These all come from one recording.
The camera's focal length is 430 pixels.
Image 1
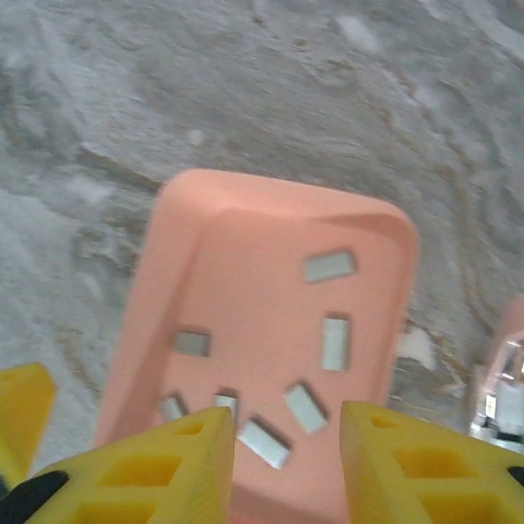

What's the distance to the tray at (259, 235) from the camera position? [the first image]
around 24.4 cm
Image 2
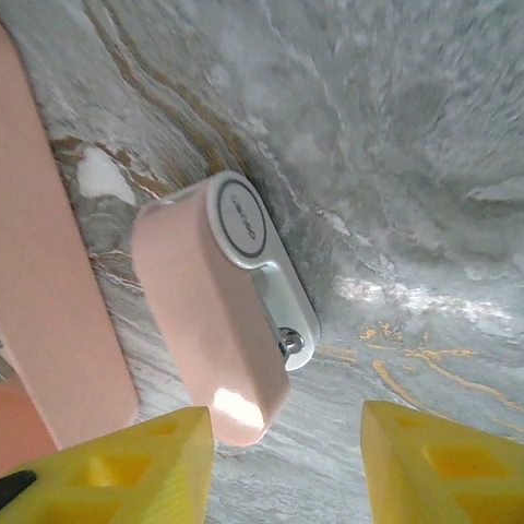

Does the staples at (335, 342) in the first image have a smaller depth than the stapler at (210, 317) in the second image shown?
no
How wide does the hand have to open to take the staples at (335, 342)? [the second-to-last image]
around 1.4 cm
